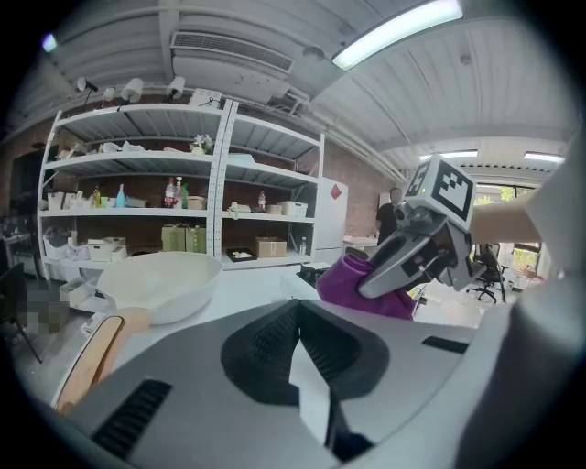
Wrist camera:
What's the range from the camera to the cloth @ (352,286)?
0.16m

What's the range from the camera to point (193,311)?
0.23m

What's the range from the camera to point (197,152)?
0.86m

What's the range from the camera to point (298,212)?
1.42m

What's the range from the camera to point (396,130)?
1.95m

